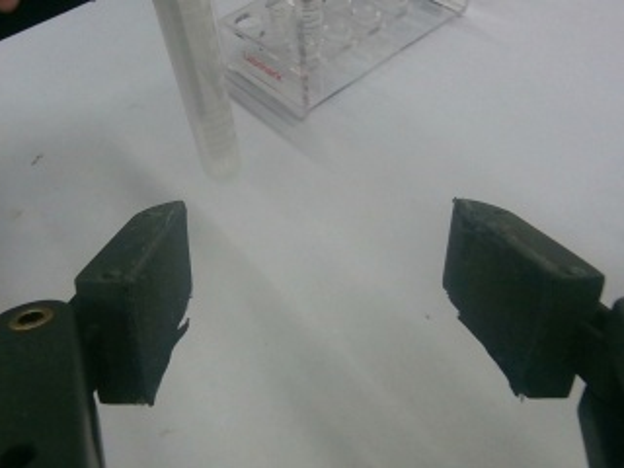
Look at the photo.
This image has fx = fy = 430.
Quick one: pixel (256, 340) nearer the lens than pixel (158, 238)? Yes or no?
no
Depth reading at pixel (190, 400)? (Unit: cm)
16.3
What is the distance between the camera and pixel (379, 443)? (Unit: cm)
15.3
Which sits closer to the camera, pixel (332, 225) or pixel (153, 287), in this frame?
pixel (153, 287)
Find the depth of pixel (80, 53). (Unit: cm)
30.4
